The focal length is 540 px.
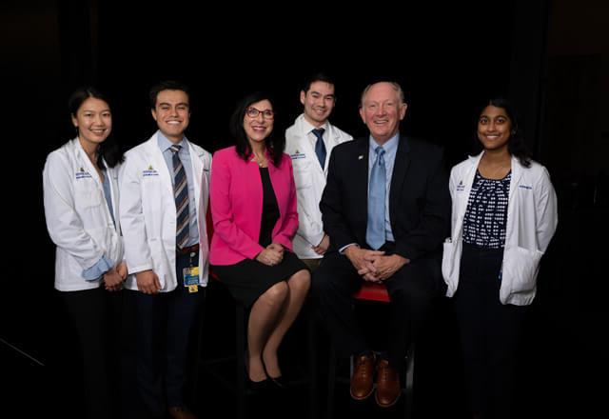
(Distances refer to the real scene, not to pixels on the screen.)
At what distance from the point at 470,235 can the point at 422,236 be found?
0.22m

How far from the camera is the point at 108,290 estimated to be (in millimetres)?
2340

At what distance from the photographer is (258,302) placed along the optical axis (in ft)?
7.63

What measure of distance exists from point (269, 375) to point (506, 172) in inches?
54.3

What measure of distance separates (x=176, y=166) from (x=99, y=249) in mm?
498

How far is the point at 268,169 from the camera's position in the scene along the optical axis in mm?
2492

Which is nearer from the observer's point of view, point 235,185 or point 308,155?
point 235,185

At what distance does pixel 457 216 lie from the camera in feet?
7.77

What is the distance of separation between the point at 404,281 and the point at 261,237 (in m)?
0.68

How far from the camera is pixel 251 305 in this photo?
2365 millimetres

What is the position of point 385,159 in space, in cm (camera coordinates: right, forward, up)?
(37, 247, 23)

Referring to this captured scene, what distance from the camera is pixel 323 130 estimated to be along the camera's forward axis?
9.84ft

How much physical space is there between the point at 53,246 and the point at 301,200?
7.24 ft

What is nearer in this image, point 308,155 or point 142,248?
point 142,248

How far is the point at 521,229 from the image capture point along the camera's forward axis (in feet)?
7.54

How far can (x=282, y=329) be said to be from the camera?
242 centimetres

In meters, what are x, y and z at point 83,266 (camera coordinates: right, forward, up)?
(-0.91, 2.20, -0.23)

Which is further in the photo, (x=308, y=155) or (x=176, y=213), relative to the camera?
(x=308, y=155)

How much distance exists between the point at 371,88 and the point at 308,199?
743mm

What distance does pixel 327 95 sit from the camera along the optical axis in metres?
2.90

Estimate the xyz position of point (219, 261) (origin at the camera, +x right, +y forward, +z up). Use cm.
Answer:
(-38, 242, -23)
